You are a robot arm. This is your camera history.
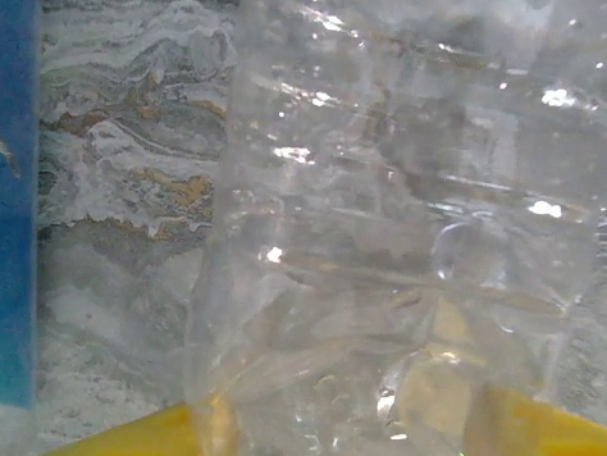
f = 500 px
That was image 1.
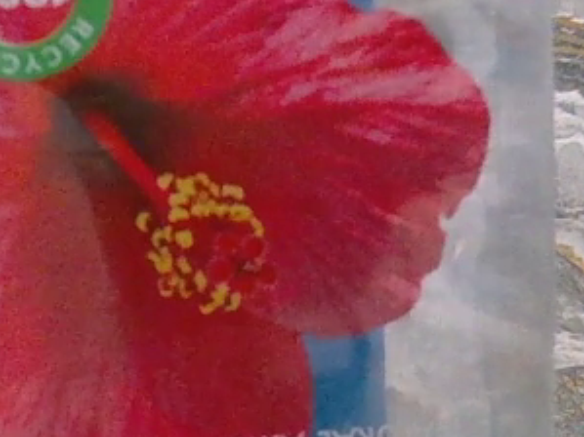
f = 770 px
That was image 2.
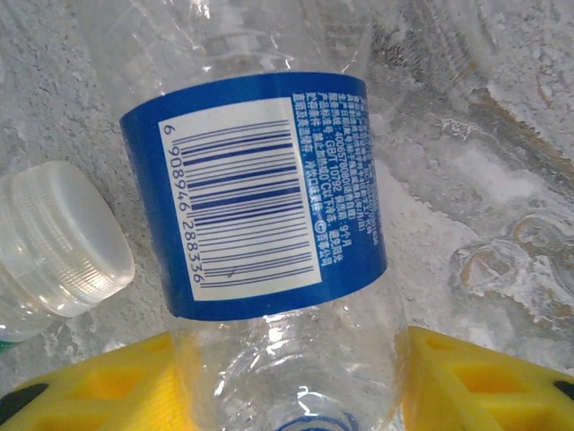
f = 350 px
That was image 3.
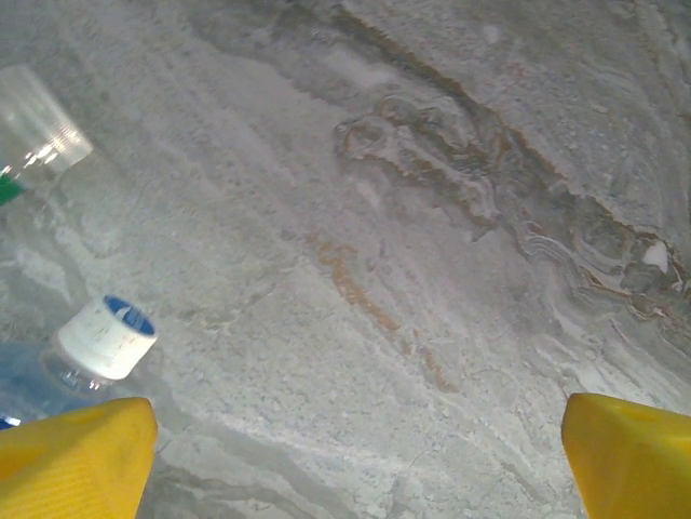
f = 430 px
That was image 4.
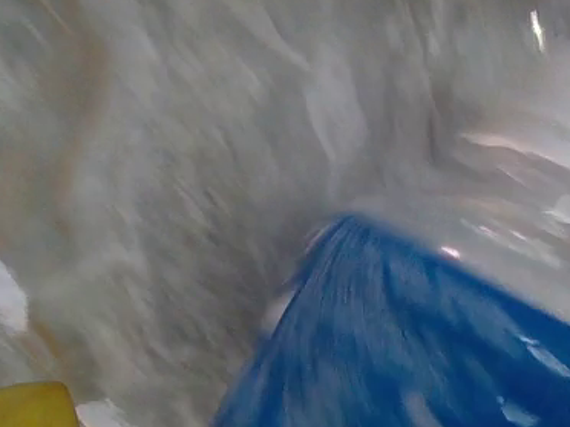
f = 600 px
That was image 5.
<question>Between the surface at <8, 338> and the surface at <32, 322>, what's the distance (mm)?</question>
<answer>6 mm</answer>
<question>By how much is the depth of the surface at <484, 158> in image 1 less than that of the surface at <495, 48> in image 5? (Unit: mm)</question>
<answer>27 mm</answer>
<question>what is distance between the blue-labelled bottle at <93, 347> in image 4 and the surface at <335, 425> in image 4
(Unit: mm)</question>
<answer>129 mm</answer>
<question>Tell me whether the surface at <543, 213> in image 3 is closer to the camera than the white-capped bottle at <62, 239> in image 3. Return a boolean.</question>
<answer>false</answer>
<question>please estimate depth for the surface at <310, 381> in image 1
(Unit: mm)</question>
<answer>105 mm</answer>
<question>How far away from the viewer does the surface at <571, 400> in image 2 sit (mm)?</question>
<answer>114 mm</answer>
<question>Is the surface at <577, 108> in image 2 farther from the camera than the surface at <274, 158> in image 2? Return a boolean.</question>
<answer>true</answer>
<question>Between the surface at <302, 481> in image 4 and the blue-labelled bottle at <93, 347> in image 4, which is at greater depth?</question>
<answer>the surface at <302, 481> in image 4</answer>
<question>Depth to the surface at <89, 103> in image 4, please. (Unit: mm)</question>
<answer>194 mm</answer>
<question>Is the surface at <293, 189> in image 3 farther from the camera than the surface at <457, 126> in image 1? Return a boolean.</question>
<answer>false</answer>
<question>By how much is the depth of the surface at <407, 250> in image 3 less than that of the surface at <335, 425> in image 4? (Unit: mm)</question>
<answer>102 mm</answer>
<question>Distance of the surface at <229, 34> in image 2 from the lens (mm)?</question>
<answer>59 mm</answer>
